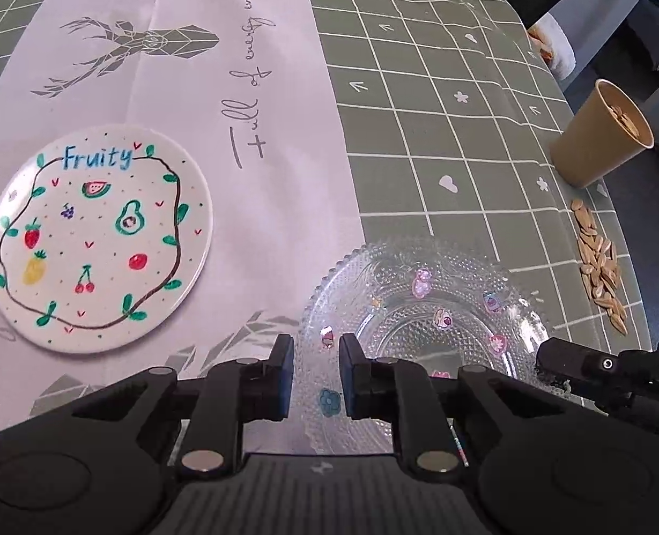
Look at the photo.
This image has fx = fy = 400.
depth to the surface at column 184, row 328: 7.9 in
depth to the surface at column 518, row 79: 14.2 in
depth to the surface at column 85, row 366: 7.1 in
depth to the surface at column 393, row 116: 11.5 in
depth to the surface at column 321, row 132: 10.6 in
depth to the surface at column 540, row 224: 11.3 in
the surface at column 645, row 108 depth (from camera): 63.4 in
the surface at column 518, row 79 → the surface at column 184, row 328 length: 15.6 in
